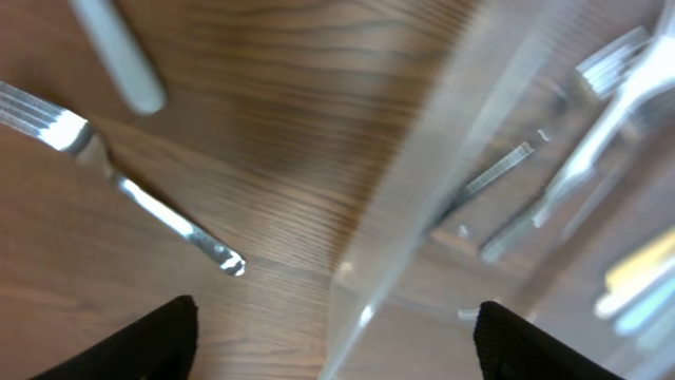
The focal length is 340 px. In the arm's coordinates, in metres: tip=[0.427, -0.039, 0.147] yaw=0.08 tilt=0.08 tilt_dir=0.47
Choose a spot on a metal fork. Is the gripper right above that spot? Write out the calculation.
Metal fork: pixel (40, 119)
Where the gripper would land: (321, 147)
Gap right in the picture ≈ -0.179 m
Gap up in the picture ≈ 0.021 m
Picture right, in the arm's axes = (cos(yaw), sin(yaw)) = (cos(0.08), sin(0.08)) = (0.997, 0.080)
Picture up, in the arm's axes = (-sin(yaw), cos(yaw)) = (-0.080, 0.997)
Move = gap right × picture right + gap up × picture up = -0.179 × (0.997, 0.080) + 0.021 × (-0.080, 0.997) = (-0.180, 0.007) m
New position = tip + move = (0.427, -0.039) + (-0.180, 0.007) = (0.247, -0.032) m
Length of the move = √((-0.180)² + 0.007²) = 0.180 m
Lined up (within 0.02 m)? 0.180 ≥ 0.02, so no
